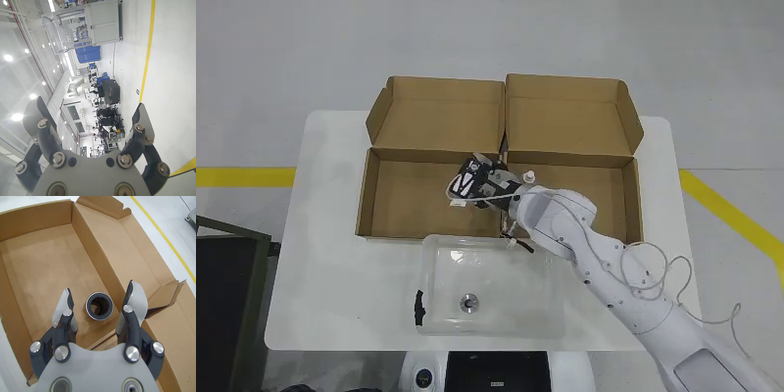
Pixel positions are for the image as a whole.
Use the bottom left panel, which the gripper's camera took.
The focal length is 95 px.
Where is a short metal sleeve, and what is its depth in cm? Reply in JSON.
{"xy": [99, 308], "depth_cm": 23.0}
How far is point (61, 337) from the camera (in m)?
0.067
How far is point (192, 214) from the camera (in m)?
1.783
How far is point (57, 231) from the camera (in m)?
0.270
